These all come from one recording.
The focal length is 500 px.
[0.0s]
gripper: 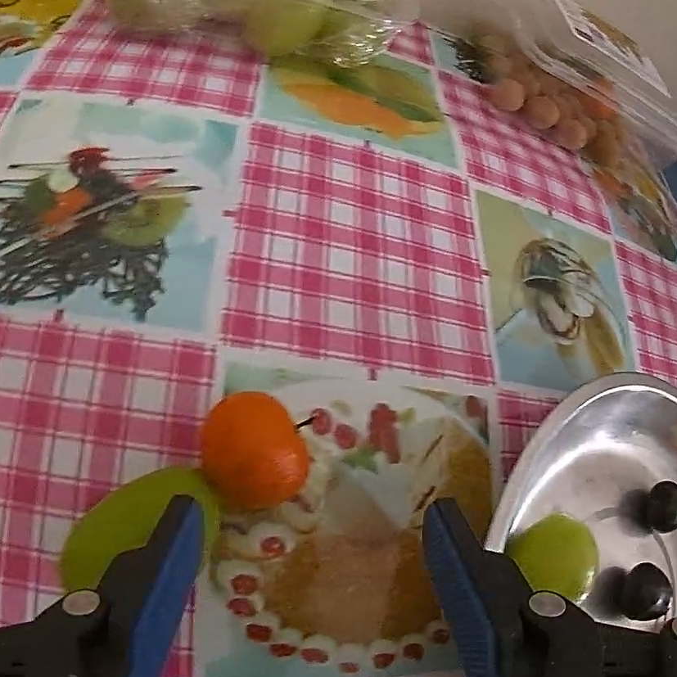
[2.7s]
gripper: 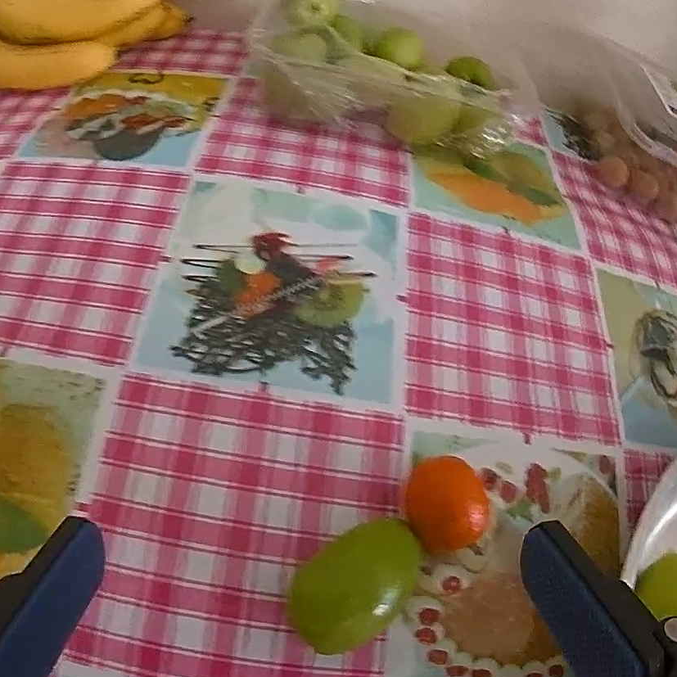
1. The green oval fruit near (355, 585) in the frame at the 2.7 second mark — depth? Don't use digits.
one hundred fifty-one millimetres
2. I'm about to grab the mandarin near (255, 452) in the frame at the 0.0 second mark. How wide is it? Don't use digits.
thirty-one millimetres
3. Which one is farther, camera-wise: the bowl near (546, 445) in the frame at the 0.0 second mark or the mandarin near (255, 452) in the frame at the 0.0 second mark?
the bowl
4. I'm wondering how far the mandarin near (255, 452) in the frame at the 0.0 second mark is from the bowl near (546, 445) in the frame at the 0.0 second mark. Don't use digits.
one hundred eight millimetres
